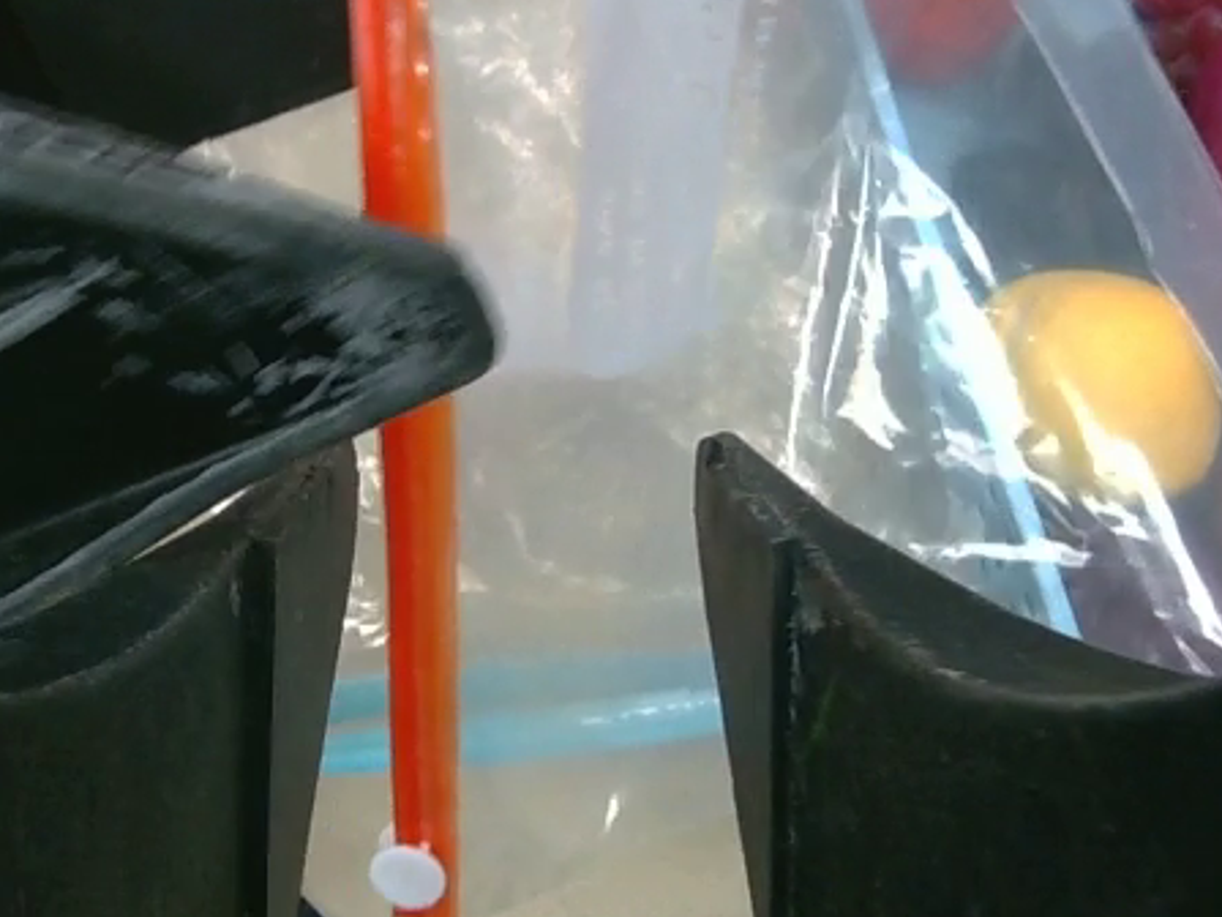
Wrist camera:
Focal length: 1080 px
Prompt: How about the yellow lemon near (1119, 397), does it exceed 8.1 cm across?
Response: no

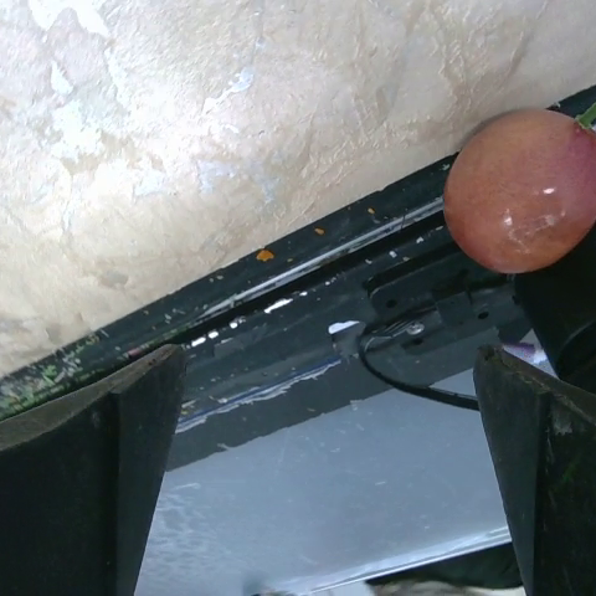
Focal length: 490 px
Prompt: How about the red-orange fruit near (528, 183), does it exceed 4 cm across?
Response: yes

